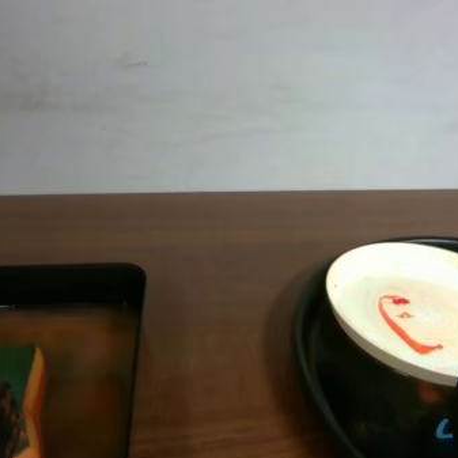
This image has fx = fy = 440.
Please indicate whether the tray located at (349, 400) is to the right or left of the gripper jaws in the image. right
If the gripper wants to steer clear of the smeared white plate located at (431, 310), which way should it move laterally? left
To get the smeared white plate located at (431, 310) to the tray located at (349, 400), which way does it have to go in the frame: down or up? down
